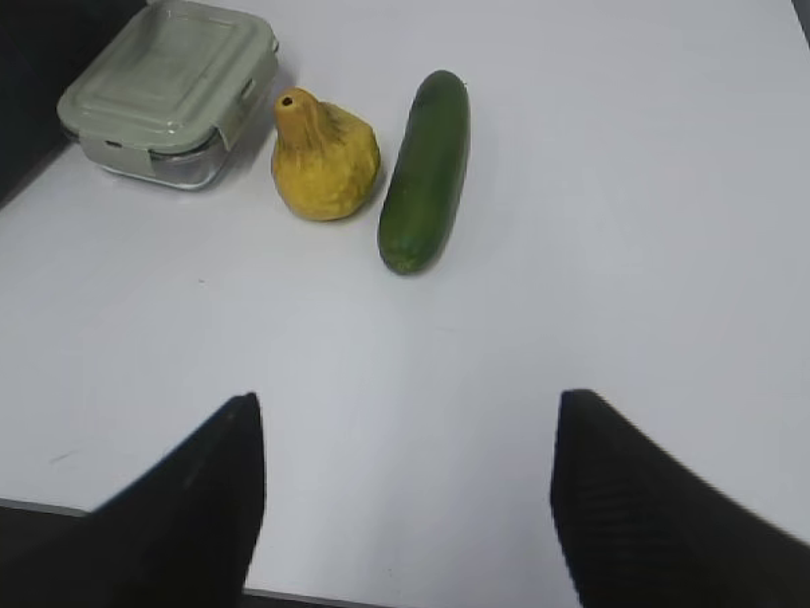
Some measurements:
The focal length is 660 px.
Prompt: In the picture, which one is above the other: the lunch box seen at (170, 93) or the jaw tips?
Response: the lunch box seen at (170, 93)

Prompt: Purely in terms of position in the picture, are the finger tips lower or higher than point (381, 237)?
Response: lower

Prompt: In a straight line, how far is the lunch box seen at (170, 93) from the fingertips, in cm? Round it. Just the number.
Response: 35

